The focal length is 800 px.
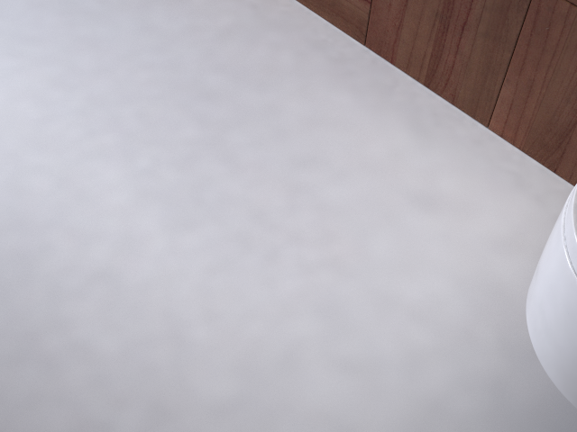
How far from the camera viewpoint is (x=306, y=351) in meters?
1.19

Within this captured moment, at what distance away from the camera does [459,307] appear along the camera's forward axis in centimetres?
125

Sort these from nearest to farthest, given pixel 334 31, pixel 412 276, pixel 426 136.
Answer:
1. pixel 412 276
2. pixel 426 136
3. pixel 334 31

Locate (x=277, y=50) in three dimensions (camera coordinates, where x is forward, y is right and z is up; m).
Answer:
(1.62, -0.02, 0.33)

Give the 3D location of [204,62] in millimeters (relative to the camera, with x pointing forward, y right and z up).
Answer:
(1588, -165, 302)

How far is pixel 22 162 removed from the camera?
4.59ft

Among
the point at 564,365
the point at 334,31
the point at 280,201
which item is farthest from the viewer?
the point at 334,31

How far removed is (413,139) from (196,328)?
1.83 feet

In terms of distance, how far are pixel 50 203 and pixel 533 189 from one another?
32.9 inches

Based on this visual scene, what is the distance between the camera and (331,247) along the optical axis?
1.31 meters

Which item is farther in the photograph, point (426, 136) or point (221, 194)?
point (426, 136)

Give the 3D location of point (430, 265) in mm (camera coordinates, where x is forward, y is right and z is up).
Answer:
(1298, 232, -82)

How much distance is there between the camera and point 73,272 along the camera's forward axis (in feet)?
4.12

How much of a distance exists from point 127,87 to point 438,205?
63cm

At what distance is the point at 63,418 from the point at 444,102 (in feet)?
2.98

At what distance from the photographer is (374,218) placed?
136 centimetres

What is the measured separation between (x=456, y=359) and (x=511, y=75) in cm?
53

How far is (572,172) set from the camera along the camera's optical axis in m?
1.41

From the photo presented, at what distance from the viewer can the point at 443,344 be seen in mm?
1205

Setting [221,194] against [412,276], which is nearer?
[412,276]

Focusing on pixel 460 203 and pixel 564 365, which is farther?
pixel 460 203

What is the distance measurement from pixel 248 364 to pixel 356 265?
252 millimetres

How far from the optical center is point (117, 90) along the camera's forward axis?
1525mm
